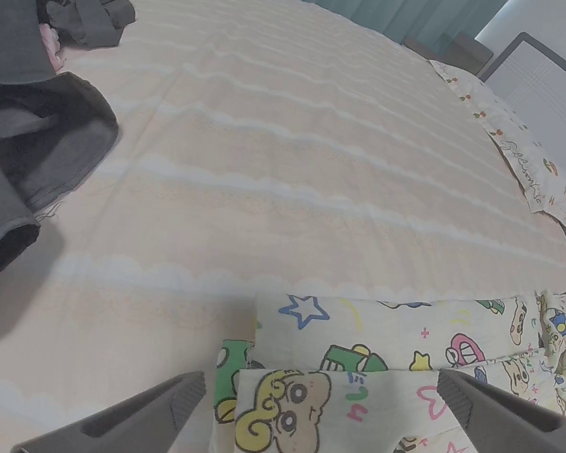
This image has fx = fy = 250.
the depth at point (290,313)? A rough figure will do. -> 0.13m
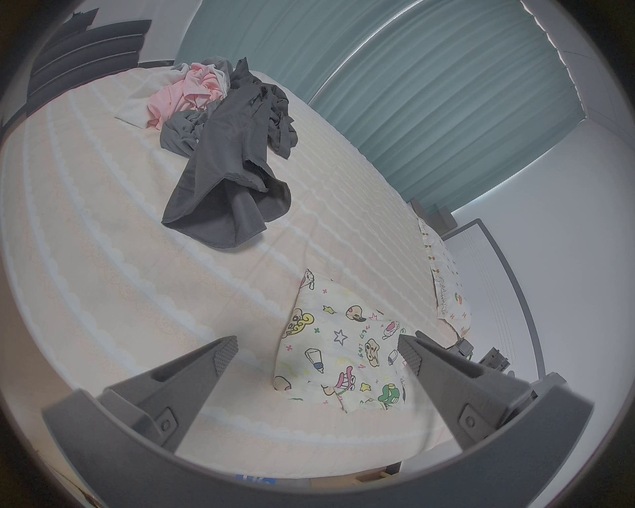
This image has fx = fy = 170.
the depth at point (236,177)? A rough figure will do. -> 0.19m
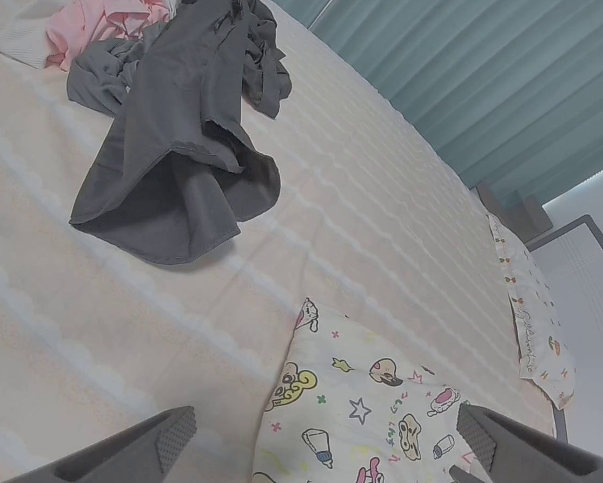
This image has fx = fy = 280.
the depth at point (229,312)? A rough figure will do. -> 0.24m
